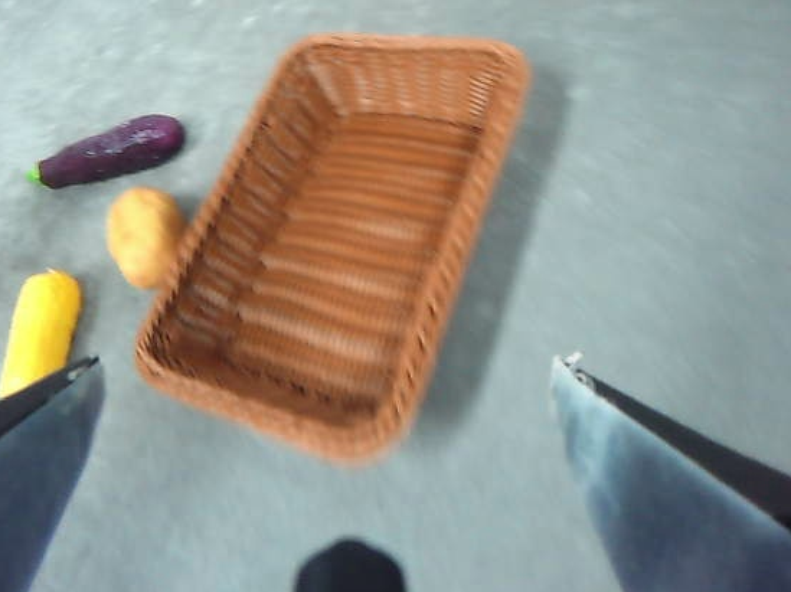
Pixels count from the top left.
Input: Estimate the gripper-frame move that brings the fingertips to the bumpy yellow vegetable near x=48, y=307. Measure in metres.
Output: left: 0.225, down: 0.150 and forward: 0.334
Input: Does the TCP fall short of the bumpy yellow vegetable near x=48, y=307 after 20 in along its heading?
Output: no
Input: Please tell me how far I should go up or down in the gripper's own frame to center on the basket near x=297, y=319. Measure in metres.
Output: down: 0.140
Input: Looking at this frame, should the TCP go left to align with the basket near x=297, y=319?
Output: yes
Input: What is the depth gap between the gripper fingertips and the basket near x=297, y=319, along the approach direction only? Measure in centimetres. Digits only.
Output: 29.4
